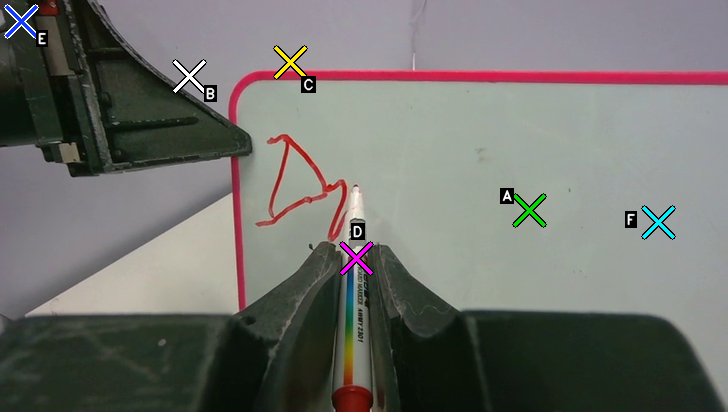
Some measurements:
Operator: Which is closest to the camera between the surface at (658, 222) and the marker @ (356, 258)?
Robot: marker @ (356, 258)
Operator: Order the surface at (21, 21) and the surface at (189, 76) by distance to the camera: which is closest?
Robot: surface at (21, 21)
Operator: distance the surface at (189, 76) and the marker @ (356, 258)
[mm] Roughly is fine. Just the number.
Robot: 443
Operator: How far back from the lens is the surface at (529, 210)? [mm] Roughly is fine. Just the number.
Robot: 208
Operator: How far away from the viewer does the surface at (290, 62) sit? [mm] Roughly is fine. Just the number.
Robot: 568
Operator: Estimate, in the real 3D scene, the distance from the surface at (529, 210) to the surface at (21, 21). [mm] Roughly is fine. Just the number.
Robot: 269
